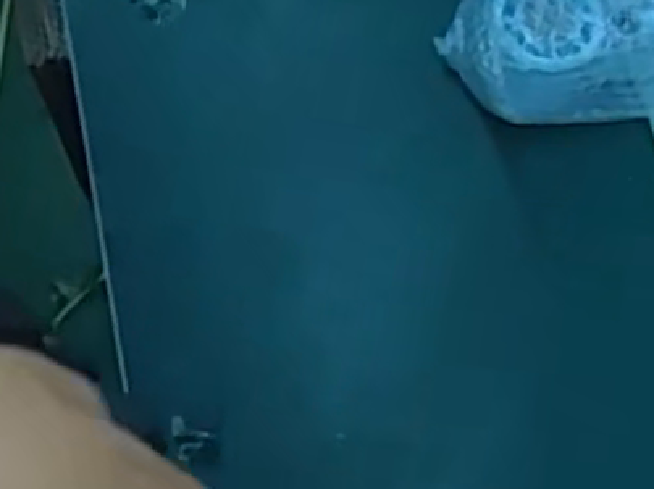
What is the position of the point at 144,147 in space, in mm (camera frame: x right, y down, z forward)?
(-102, -54, 634)

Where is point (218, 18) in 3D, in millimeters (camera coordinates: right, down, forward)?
(-63, -132, 655)

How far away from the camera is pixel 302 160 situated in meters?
0.622

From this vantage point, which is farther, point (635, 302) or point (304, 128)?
point (304, 128)

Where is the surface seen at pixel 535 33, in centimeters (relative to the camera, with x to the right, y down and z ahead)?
(10.2, -10.4, 54.3)

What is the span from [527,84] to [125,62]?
24.1cm

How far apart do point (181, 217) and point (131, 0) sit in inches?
5.44

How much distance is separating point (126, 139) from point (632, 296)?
290 millimetres

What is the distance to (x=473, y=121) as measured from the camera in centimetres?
60.8

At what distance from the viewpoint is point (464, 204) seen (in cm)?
59.6

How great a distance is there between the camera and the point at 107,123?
0.639 meters

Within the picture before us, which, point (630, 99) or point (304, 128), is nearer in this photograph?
point (630, 99)

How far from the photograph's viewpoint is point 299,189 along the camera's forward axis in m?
0.617

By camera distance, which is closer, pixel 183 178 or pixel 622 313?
pixel 622 313

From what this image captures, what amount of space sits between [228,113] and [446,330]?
0.176 m

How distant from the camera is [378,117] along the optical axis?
62.2 centimetres

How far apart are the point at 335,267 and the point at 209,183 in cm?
8.7

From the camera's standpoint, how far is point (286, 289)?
596mm

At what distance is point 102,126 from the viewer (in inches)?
25.17

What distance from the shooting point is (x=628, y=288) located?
55.5cm

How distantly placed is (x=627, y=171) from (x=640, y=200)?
0.060ft
